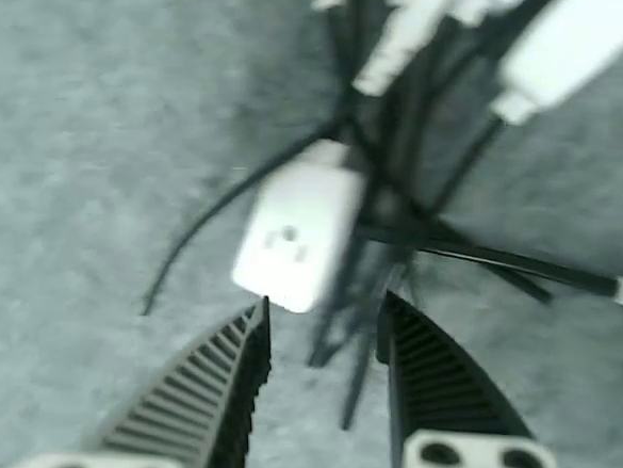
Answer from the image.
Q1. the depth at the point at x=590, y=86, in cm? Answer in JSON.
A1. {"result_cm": 15.3}

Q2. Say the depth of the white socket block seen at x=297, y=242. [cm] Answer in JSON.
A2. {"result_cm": 15.9}

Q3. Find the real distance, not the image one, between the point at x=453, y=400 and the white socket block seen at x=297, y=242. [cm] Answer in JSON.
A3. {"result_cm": 8.1}

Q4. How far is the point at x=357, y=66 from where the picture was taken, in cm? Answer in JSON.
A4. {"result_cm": 16.7}

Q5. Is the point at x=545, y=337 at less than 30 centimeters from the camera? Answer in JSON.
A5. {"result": true}

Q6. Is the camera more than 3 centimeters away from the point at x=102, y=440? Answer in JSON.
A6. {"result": true}

